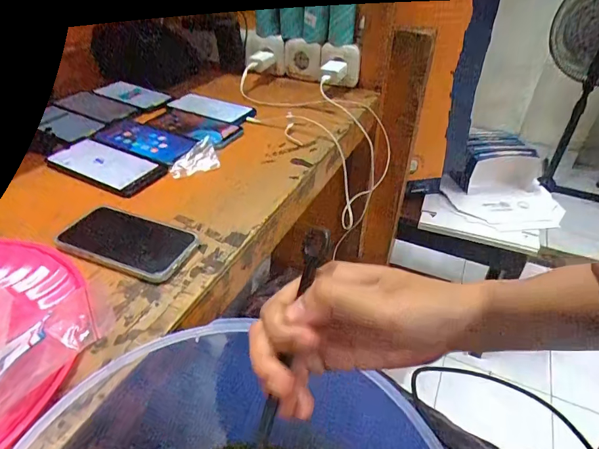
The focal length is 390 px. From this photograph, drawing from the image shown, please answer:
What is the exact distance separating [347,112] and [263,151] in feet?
0.619

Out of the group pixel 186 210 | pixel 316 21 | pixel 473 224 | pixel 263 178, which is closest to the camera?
pixel 186 210

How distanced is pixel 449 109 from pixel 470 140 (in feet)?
0.587

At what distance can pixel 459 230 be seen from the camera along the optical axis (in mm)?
989

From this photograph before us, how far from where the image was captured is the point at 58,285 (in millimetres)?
380

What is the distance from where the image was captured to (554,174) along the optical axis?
1.745m

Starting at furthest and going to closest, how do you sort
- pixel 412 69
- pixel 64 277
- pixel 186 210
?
pixel 412 69, pixel 186 210, pixel 64 277

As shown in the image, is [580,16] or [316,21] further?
[580,16]

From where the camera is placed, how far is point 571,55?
1.229 metres

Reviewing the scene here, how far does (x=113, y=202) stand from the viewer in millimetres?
505

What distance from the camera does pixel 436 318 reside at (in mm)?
201

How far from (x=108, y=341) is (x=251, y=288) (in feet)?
2.762

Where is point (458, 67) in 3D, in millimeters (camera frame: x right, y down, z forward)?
(271, -267, 669)

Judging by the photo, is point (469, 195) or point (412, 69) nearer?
point (412, 69)

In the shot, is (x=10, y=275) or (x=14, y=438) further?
(x=10, y=275)

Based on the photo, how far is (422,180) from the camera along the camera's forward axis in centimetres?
104.0

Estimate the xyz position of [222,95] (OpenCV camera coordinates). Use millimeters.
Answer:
(-175, -295, 896)

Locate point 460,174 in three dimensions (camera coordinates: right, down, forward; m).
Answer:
(0.407, -0.127, 0.996)

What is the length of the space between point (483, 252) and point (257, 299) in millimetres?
627

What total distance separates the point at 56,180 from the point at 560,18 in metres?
1.299

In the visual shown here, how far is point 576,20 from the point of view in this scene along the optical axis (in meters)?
1.055

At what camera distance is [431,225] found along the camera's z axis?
1.007m

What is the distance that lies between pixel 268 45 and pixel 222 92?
6.02 inches
